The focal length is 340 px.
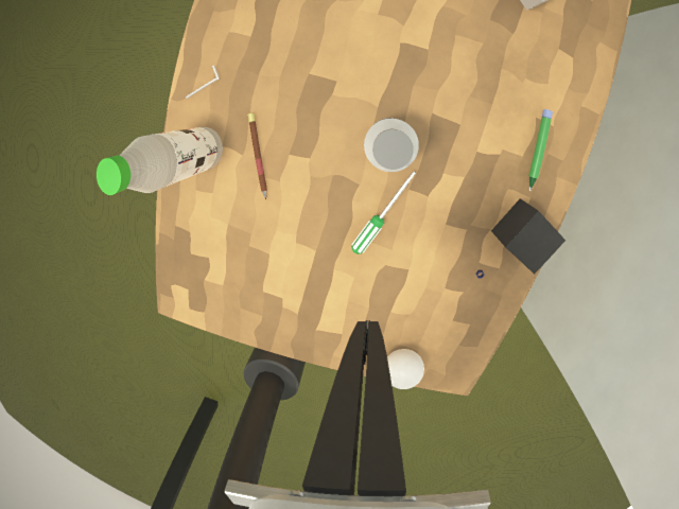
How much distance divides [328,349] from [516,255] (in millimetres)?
288

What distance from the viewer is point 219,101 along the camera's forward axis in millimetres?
352

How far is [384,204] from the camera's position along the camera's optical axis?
38.0cm

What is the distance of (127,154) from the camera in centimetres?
23.7

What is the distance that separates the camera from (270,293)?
44.6cm

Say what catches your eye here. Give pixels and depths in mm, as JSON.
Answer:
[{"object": "screwdriver", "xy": [376, 223], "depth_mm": 374}, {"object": "pen", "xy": [257, 154], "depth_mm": 366}, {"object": "hex key", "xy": [207, 84], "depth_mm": 342}, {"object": "block", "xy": [527, 235], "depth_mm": 318}, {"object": "bottle", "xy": [390, 144], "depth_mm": 233}, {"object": "ball", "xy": [405, 368], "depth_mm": 412}]

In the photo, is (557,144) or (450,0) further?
(557,144)

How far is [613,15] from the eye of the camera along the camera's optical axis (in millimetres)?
238

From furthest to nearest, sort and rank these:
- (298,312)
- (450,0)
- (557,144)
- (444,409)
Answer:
(444,409) → (298,312) → (557,144) → (450,0)

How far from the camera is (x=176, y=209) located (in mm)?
413

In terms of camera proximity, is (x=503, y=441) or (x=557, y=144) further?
(x=503, y=441)

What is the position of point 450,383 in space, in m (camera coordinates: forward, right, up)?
(0.478, 0.170, -0.203)

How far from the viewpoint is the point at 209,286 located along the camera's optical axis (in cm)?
45.4

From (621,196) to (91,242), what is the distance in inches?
82.41

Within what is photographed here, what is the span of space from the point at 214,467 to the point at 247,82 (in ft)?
8.814

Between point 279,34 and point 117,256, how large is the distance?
5.068 feet

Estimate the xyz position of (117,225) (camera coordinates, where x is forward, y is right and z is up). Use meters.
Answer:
(1.361, -1.063, 0.136)

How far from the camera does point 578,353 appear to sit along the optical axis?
1.862 ft
